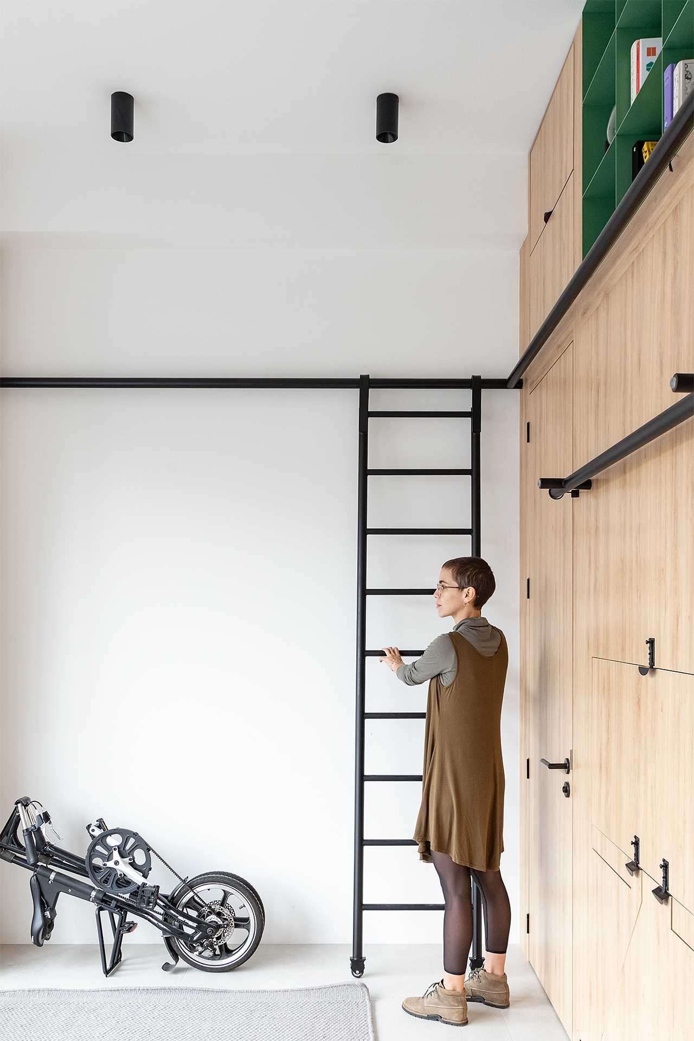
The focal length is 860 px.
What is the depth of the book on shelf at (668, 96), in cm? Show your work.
Edges: (669, 64), (667, 127)
Physical size ~ 13.4 cm
Size in the image = sqrt((669 - 667)**2 + (127 - 64)**2) = 63 px
Distance from the camera = focal length * physical size / size in the image = 860 * 13.4 / 63 = 182.9 cm
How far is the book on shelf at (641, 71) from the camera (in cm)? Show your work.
Edges: (661, 40), (630, 99)
Physical size ~ 16.5 cm
Size in the image = sqrt((661 - 630)**2 + (99 - 40)**2) = 67 px
Distance from the camera = focal length * physical size / size in the image = 860 * 16.5 / 67 = 211.8 cm
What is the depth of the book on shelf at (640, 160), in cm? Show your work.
Edges: (657, 140), (632, 180)
Physical size ~ 11.6 cm
Size in the image = sqrt((657 - 632)**2 + (180 - 140)**2) = 47 px
Distance from the camera = focal length * physical size / size in the image = 860 * 11.6 / 47 = 212.3 cm
